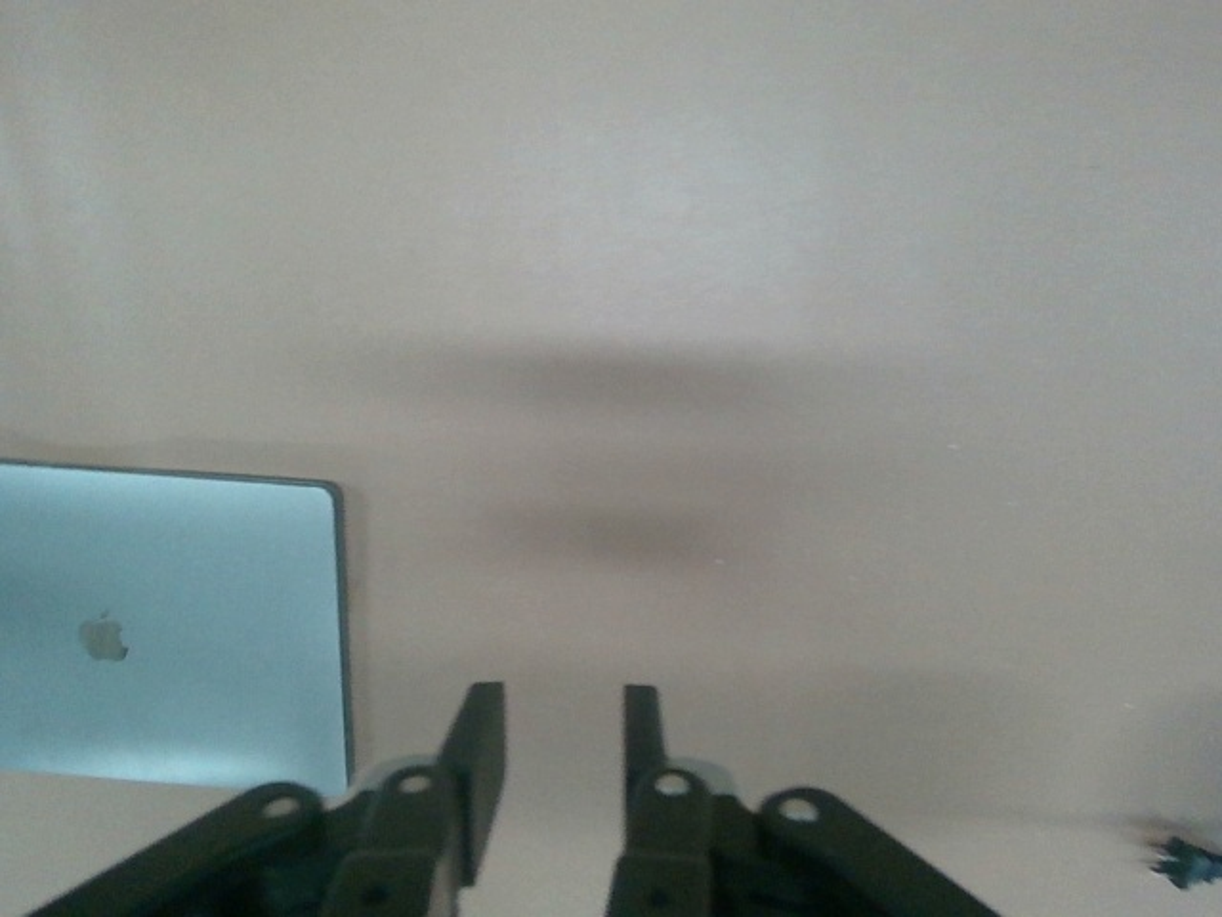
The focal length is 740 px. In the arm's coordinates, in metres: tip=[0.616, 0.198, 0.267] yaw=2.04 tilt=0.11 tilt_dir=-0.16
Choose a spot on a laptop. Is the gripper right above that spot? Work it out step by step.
Laptop: at (172, 619)
Where the gripper would land: (623, 468)
Error right in the picture ≈ -0.280 m
Error up in the picture ≈ -0.096 m
Picture right, in the arm's axes = (cos(yaw), sin(yaw)) = (cos(2.04), sin(2.04)) = (-0.452, 0.892)
Picture up, in the arm's axes = (-sin(yaw), cos(yaw)) = (-0.892, -0.452)
Move = error right × picture right + error up × picture up = -0.280 × (-0.452, 0.892) + (-0.096) × (-0.892, -0.452) = (0.212, -0.206) m
Goal = tip + move = (0.616, 0.198) + (0.212, -0.206) = (0.828, -0.008) m
Distance to move = √(0.212² + (-0.206)²) = 0.296 m
Lined up (within 0.02 m)? 0.296 ≥ 0.02, so no
